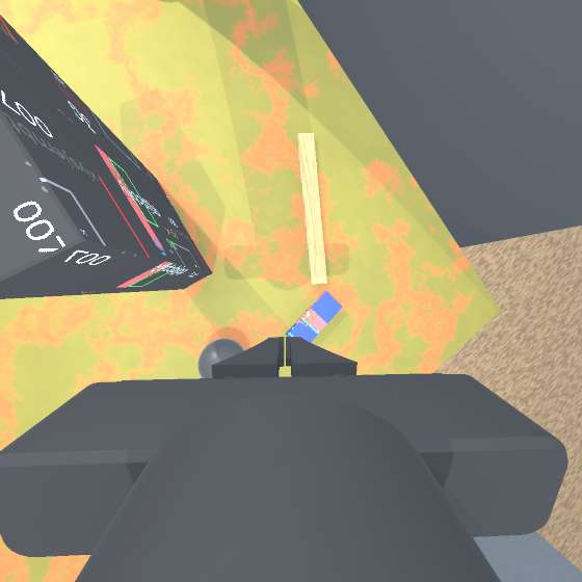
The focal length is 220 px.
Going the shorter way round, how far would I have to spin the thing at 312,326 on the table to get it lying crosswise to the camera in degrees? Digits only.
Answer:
47
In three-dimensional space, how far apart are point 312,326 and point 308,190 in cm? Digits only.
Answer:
16
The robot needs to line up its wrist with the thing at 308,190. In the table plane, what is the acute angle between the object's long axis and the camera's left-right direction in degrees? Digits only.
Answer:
84
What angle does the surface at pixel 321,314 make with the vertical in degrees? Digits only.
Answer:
90
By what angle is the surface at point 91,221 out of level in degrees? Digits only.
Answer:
90
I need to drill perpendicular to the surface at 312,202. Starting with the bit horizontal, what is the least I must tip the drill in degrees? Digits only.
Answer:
90
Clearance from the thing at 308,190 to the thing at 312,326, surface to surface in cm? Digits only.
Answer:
1
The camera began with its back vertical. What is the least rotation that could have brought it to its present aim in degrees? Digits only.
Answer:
81
